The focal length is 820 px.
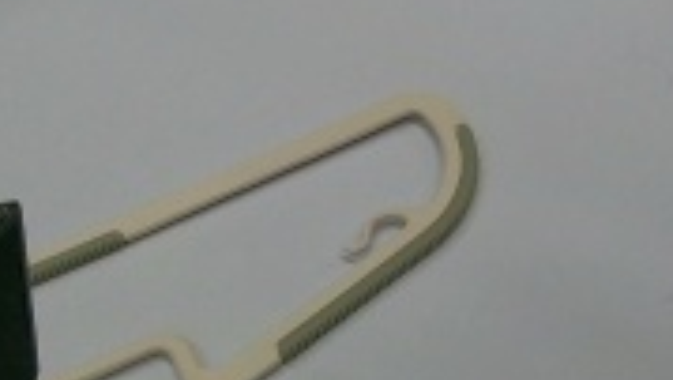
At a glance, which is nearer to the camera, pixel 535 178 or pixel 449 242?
pixel 449 242

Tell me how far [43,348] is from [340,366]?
9.3cm

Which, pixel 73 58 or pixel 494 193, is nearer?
pixel 494 193

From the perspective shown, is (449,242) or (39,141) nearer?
(449,242)

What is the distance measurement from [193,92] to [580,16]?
0.174 meters

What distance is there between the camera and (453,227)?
0.904 ft

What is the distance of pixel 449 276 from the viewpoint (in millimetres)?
262

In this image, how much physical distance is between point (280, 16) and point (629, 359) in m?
0.225

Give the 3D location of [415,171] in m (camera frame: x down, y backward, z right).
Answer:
(-0.007, -0.300, 0.028)

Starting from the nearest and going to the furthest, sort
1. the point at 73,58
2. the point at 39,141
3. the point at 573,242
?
the point at 573,242, the point at 39,141, the point at 73,58

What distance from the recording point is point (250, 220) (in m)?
0.286

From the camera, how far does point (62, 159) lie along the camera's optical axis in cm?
31.6

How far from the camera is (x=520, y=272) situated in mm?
262

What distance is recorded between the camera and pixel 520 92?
0.330 meters

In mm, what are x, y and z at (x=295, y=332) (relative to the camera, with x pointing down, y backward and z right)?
(43, -247, -13)

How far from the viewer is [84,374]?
0.240 meters

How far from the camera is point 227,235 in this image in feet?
0.925

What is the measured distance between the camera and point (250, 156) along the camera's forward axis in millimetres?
311

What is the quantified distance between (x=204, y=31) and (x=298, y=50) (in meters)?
0.049

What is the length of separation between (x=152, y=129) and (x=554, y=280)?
167 millimetres

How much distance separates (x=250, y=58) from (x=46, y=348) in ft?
0.527

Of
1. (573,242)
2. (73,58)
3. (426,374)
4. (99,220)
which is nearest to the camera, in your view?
(426,374)

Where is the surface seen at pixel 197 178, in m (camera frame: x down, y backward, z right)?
(-0.004, -0.305, -0.052)
